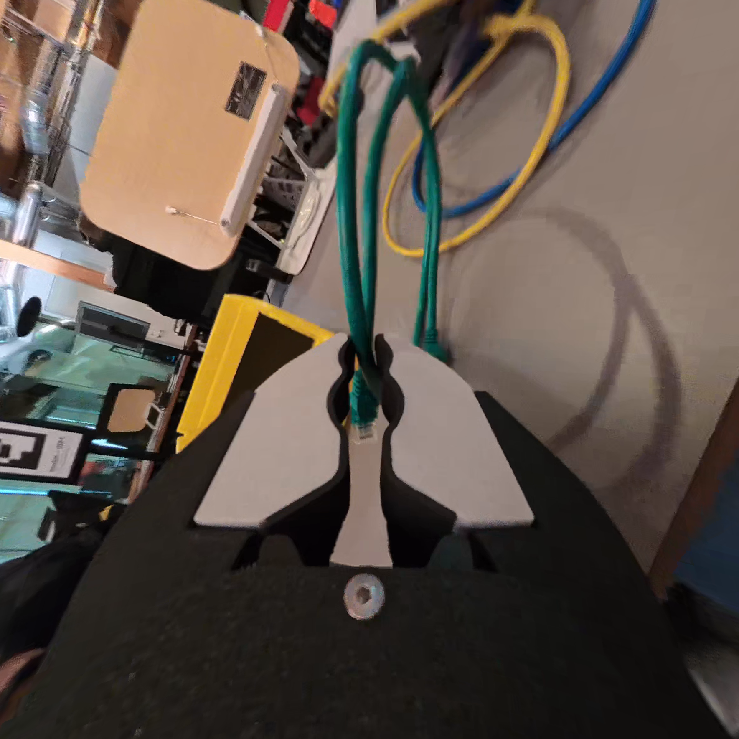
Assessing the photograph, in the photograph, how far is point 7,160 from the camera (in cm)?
408.2

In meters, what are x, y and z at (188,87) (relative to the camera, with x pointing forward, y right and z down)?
(0.463, -0.253, -0.396)

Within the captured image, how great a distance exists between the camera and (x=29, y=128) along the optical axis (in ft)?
12.68

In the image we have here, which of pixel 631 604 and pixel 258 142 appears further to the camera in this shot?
pixel 258 142

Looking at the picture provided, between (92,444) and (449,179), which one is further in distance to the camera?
(92,444)

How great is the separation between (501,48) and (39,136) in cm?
610.3

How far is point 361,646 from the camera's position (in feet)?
0.15

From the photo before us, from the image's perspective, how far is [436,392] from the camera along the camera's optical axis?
0.09 metres

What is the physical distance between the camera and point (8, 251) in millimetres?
3698

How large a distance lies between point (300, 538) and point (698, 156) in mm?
206

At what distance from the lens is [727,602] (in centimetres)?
18.7

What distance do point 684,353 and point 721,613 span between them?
71.3cm

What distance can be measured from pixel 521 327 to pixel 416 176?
0.21 metres

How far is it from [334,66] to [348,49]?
0.059 feet

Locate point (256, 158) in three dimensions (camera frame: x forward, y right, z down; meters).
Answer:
(0.456, -0.155, -0.292)

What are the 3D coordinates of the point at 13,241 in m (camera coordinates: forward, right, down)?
(3.948, -4.199, -1.520)

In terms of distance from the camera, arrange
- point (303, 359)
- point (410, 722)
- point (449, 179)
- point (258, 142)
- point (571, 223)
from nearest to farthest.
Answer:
point (410, 722) < point (303, 359) < point (571, 223) < point (449, 179) < point (258, 142)

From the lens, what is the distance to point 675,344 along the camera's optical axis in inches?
5.00

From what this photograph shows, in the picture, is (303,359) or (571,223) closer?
(303,359)

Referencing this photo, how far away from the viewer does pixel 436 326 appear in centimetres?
23.9

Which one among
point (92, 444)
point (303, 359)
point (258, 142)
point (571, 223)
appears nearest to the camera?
point (303, 359)

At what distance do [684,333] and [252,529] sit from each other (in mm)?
159

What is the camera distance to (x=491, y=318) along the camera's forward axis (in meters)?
0.20
